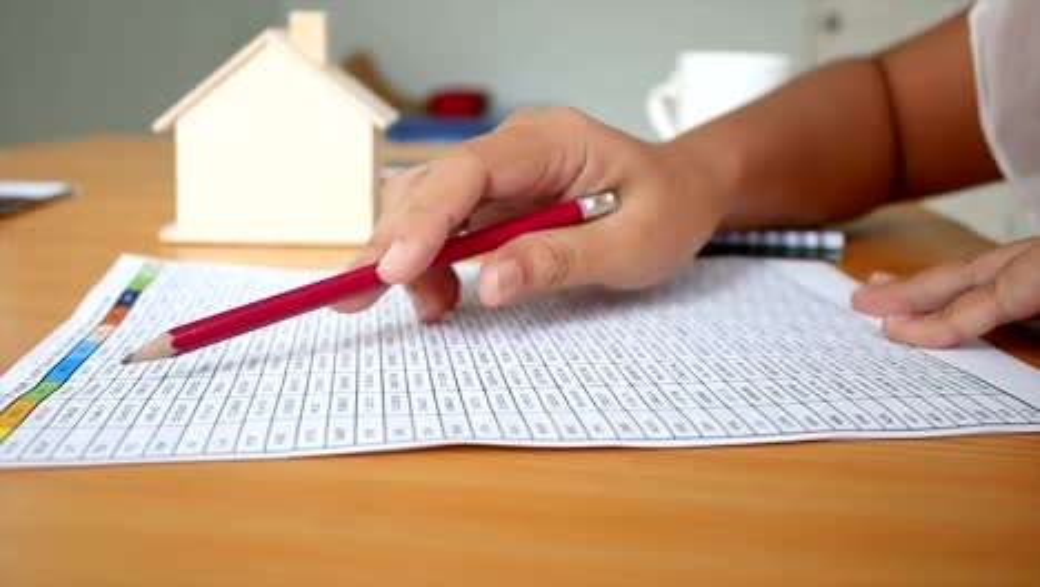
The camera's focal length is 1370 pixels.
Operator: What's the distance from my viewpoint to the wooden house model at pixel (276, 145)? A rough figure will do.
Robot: About 68 cm from the camera.
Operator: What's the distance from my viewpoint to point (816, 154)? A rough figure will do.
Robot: About 71 cm from the camera.
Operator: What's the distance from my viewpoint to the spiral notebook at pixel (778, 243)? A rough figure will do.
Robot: About 69 cm from the camera.
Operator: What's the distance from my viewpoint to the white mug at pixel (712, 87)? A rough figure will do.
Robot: About 93 cm from the camera.
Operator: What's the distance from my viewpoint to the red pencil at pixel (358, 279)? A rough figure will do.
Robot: About 52 cm from the camera.
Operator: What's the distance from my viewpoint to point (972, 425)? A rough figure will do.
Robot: About 48 cm from the camera.
